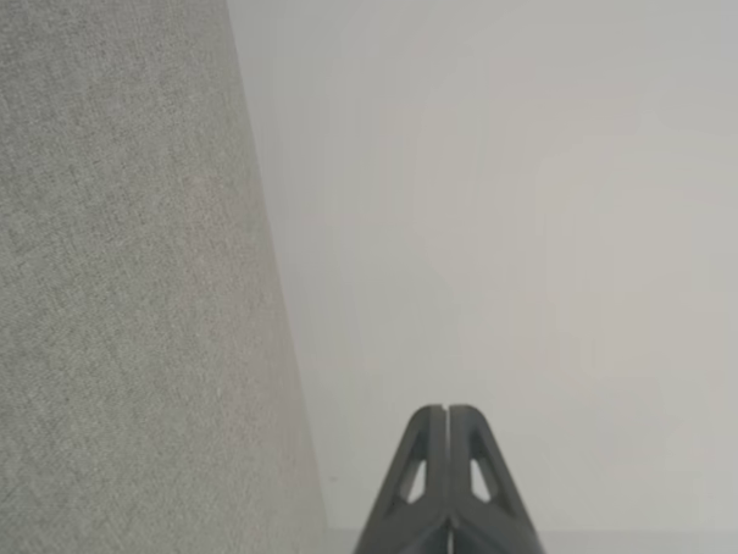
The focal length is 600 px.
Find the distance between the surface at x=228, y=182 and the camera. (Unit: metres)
0.35

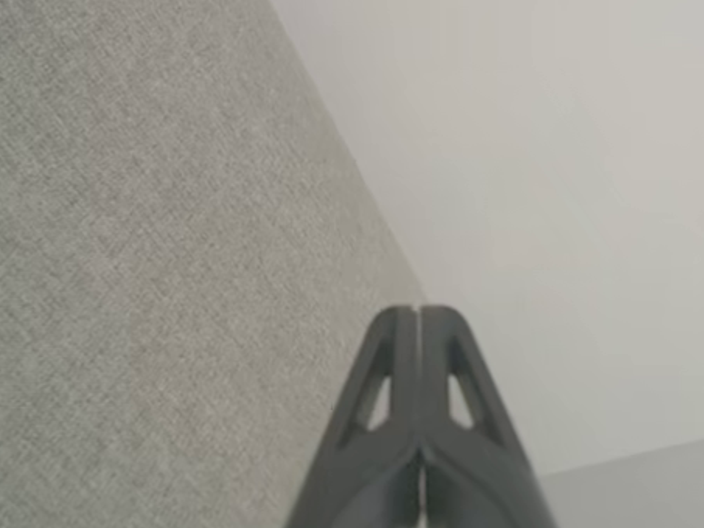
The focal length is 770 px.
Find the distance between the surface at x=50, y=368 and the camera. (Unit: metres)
0.21

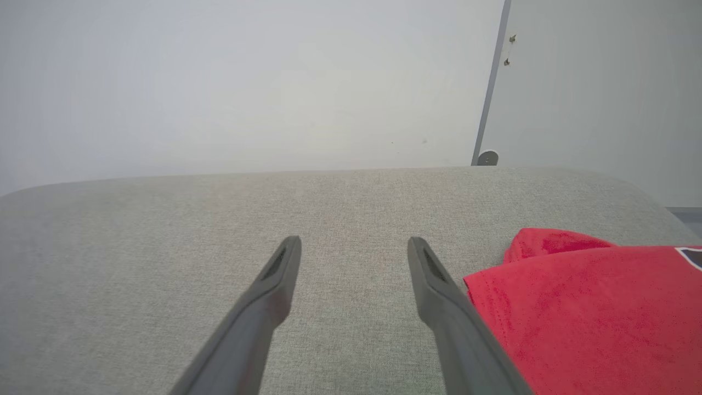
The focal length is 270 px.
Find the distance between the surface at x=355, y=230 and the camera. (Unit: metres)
0.28

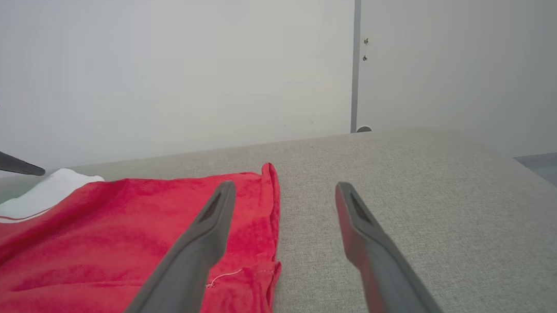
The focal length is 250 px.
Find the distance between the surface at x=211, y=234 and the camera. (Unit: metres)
0.08

